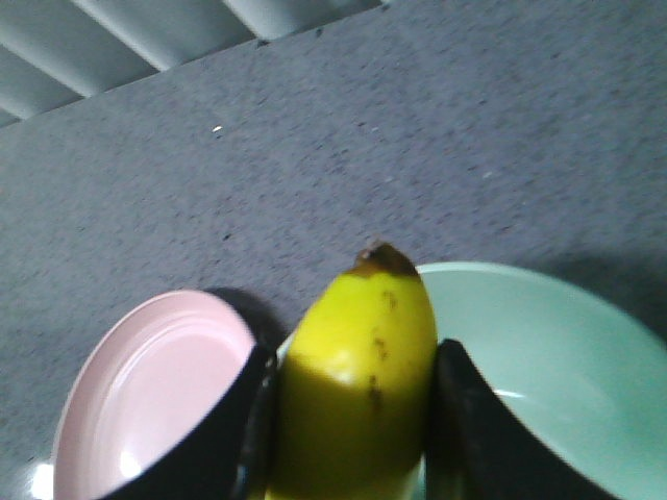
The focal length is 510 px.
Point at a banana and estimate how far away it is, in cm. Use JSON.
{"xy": [357, 364], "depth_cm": 9.0}
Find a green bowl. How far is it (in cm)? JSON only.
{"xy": [570, 364], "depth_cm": 20.7}
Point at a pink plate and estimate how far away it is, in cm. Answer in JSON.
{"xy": [163, 367], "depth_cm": 39.0}
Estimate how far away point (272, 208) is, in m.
0.397
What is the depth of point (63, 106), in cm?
65.7
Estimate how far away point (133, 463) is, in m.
0.372
